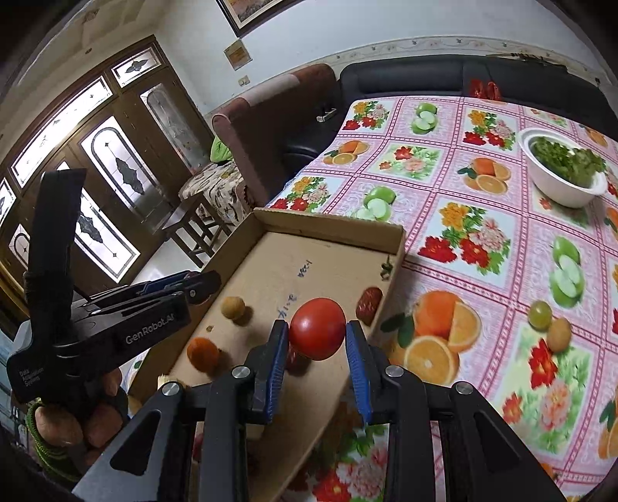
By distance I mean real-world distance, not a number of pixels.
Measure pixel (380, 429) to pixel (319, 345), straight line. 4 in
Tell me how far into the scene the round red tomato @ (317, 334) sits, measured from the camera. 5 in
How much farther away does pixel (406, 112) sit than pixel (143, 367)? 6 in
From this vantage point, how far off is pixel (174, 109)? 84 in
